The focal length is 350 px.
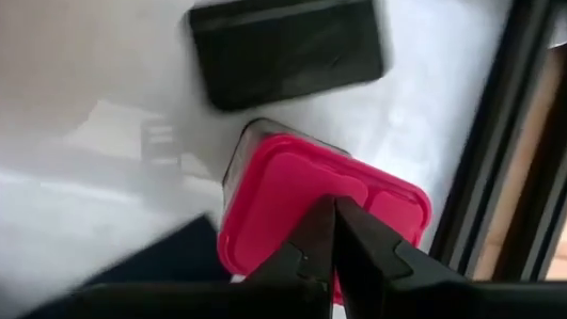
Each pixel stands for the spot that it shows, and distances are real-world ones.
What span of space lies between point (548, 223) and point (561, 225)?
1.1 cm

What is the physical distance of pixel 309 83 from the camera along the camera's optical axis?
0.104 metres

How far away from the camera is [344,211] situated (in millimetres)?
91

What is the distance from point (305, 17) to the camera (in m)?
0.100

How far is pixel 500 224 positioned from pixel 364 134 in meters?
0.113

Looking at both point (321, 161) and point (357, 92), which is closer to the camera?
point (321, 161)

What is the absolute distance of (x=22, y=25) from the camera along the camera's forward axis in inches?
6.41

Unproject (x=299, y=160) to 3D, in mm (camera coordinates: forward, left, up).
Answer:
(108, -5, 0)

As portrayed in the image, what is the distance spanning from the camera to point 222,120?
18.5cm

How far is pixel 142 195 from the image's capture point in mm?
186

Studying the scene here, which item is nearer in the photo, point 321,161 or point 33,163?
point 321,161

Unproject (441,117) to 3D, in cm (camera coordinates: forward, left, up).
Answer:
(20.6, -9.7, 2.5)

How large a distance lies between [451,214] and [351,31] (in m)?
0.160

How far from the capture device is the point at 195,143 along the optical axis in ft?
0.608

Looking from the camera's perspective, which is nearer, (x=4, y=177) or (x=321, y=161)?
(x=321, y=161)

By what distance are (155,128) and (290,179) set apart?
10.1 cm

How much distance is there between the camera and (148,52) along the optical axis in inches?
6.83
